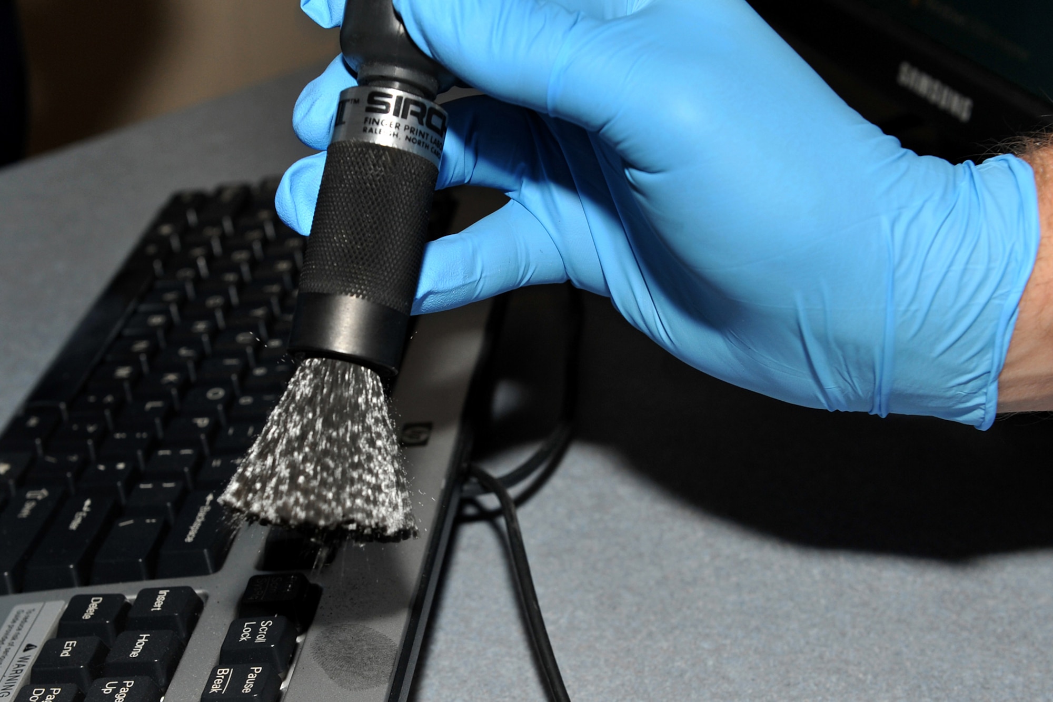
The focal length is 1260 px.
Is the keyboard key at (70,544) nearer to the camera than the metal collar on brush at (349,331), or the other way round? Use a full sentence.
When the metal collar on brush at (349,331) and the keyboard key at (70,544) are compared by distance to the camera, the closer is the metal collar on brush.

I'd like the distance from the camera to the brush bristle at (326,457). (Unit: centimeters) Use a full sentence.
From the lens, the brush bristle at (326,457) is about 33.2 cm away.

Estimate the physical length of the knurled brush grip at (369,227) from the picture. (Unit: centimeters) Use a full sentence.
The maximum extent of the knurled brush grip at (369,227) is roughly 7.3 cm.

Verify: width of the knurled brush grip at (369,227) > 5 cm? Reply YES or NO.
NO.

What's the distance from my viewpoint to the knurled brush grip at (369,227) (centimeters)? Use a full sentence.
Seen from the camera, the knurled brush grip at (369,227) lies at a depth of 33.7 cm.

